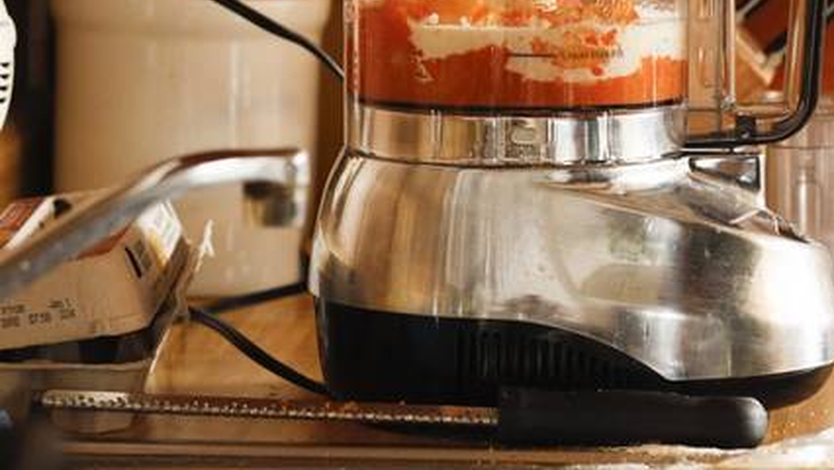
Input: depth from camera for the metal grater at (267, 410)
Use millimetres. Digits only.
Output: 1428
